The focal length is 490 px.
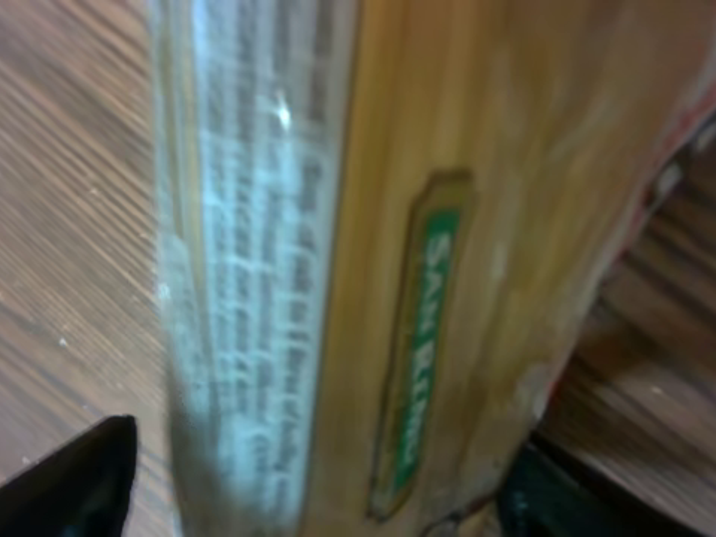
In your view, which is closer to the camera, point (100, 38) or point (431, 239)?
point (431, 239)

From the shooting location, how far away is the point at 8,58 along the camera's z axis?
0.391 feet

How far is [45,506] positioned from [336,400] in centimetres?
4.1

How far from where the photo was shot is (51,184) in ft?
0.430

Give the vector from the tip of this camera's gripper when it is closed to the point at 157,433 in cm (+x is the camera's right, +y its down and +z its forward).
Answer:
(-5.8, 2.1, 6.1)

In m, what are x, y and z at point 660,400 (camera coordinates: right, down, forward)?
(0.054, 0.024, 0.091)

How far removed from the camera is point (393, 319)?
0.208 feet

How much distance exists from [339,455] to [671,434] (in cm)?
6.4

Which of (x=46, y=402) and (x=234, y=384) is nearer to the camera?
(x=234, y=384)

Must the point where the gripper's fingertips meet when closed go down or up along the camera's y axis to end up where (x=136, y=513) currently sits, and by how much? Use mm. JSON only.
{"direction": "down", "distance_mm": 62}

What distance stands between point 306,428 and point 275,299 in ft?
0.065

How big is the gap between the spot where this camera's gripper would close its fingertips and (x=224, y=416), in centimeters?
3.2

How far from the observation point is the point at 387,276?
61mm

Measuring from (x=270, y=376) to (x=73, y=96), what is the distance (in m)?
0.099

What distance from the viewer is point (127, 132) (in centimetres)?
11.4

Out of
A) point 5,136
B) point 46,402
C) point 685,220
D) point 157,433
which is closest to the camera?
point 685,220

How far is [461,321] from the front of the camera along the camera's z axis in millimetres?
69

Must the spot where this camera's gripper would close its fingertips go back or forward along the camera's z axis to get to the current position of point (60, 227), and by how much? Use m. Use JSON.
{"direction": "forward", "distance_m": 0.042}

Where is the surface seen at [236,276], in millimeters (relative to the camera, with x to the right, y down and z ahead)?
(-15, 1, 60)

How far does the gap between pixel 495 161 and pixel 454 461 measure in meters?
0.048

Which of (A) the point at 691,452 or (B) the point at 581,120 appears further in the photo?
(A) the point at 691,452

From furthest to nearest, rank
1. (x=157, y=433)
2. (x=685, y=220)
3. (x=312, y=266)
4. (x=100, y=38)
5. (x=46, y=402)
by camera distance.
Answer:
(x=46, y=402), (x=157, y=433), (x=100, y=38), (x=685, y=220), (x=312, y=266)

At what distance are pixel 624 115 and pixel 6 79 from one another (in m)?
0.146

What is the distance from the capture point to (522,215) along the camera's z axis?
0.225 feet

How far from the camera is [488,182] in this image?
0.063 meters

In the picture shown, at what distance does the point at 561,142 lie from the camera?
68mm

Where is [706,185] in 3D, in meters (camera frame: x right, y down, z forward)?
(0.052, -0.012, 0.077)
